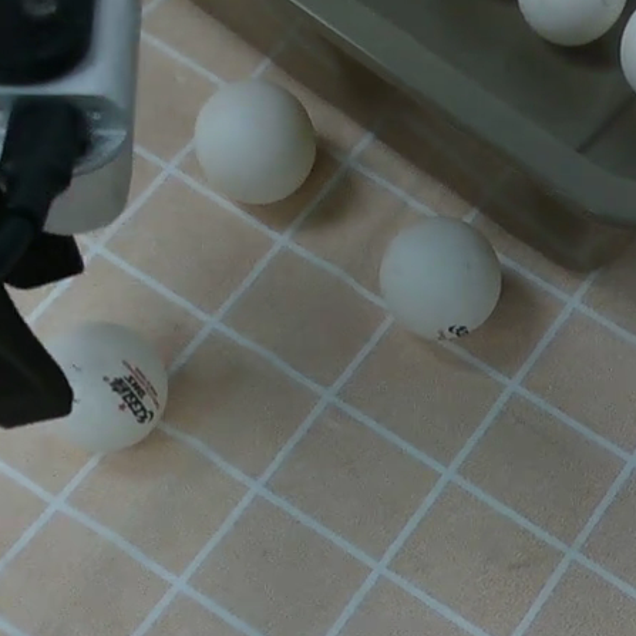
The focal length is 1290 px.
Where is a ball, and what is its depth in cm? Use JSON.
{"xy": [252, 131], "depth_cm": 41.9}
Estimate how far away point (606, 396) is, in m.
0.436
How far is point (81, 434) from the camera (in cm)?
38.7
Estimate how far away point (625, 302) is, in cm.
44.9
